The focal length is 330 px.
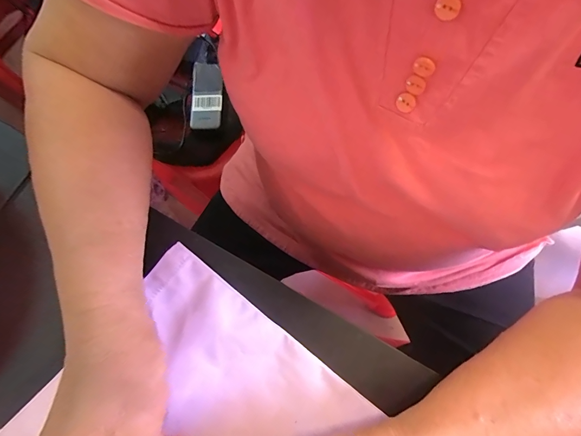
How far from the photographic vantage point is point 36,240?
32.8 centimetres

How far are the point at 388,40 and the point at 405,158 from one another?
75 millimetres

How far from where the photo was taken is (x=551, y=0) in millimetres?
136

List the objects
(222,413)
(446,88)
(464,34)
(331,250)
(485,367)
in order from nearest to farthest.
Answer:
1. (464,34)
2. (446,88)
3. (485,367)
4. (222,413)
5. (331,250)

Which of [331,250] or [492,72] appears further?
[331,250]

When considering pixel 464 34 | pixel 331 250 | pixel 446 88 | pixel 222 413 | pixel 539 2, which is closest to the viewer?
pixel 539 2

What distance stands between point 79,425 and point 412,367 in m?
0.469

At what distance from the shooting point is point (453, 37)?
0.167 meters

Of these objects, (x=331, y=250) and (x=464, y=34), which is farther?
(x=331, y=250)

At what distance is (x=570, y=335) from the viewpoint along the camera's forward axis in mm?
200

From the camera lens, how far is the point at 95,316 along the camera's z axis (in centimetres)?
19.4

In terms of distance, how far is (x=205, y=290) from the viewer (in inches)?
10.46

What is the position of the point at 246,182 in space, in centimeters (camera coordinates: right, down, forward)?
(-6.3, -5.2, 48.5)

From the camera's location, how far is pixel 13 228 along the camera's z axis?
31.0cm

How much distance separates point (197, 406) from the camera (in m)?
0.245

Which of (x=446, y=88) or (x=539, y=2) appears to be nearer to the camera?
(x=539, y=2)

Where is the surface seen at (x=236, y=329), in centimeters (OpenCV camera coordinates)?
(-4.1, 8.6, 25.4)

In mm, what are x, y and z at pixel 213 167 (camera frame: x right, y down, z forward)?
(-141, -94, 618)

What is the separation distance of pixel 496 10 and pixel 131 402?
26.1 centimetres

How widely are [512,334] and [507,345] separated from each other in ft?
0.049

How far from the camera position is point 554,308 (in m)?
0.228

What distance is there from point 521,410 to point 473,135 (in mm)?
168

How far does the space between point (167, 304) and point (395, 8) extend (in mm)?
253
